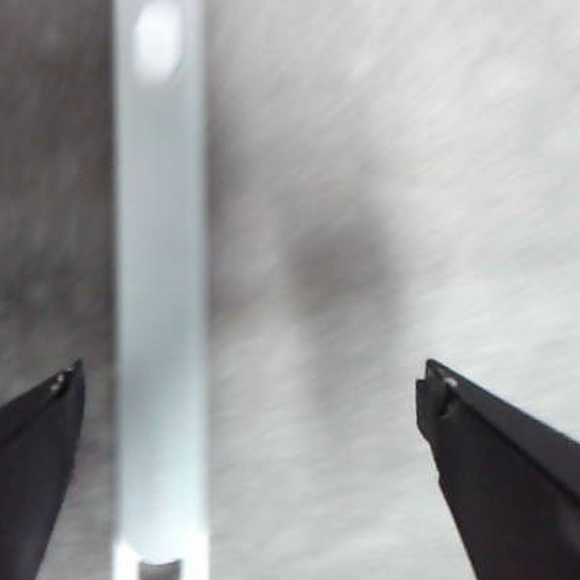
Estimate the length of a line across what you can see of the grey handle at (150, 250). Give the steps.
Physical size ≈ 2.2 cm
Opposite edges: (116, 250), (205, 250)
Size in pixels = 205 - 116 = 89 px
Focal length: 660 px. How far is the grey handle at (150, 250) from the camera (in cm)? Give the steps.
Depth = focal length × physical size / size in pixels = 660 × 2.2 / 89 = 16.3 cm
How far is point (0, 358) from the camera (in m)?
0.143
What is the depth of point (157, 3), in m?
0.162
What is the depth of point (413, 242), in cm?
18.6
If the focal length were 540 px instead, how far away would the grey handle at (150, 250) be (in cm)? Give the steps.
Depth = focal length × physical size / size in pixels = 540 × 2.2 / 89 = 13.3 cm
